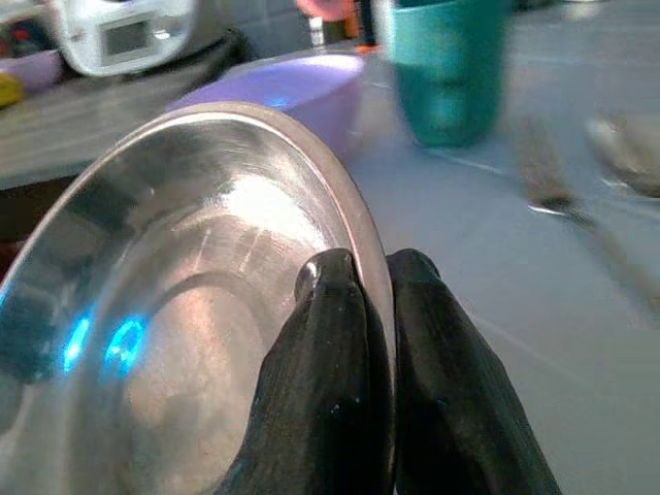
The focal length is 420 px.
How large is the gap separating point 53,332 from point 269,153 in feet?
0.374

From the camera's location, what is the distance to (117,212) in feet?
0.516

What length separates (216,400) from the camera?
0.125m

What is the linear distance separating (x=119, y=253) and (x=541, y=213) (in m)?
0.205

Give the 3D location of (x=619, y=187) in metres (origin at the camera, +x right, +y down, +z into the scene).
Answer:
(0.158, -0.030, 0.227)

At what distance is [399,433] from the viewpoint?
64mm

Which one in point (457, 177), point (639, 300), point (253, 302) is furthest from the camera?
point (457, 177)

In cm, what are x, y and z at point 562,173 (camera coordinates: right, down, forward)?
(13.8, -4.1, 24.7)

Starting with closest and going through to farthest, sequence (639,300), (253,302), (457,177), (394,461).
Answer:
(394,461), (253,302), (639,300), (457,177)

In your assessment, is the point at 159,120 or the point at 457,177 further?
the point at 457,177

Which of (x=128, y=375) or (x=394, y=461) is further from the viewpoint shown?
(x=128, y=375)

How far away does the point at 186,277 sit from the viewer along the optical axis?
0.148 meters

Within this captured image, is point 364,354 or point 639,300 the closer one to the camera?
point 364,354

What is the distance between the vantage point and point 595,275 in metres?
0.181

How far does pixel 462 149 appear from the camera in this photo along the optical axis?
0.300 meters

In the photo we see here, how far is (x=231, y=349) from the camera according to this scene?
12.7 cm

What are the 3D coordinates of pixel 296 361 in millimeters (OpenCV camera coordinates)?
(-5, 18, 62)

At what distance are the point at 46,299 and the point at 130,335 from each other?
0.035m

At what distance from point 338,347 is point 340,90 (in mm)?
248

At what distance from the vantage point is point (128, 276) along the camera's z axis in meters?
0.160

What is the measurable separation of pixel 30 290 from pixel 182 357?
0.226 ft

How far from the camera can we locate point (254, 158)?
128 mm
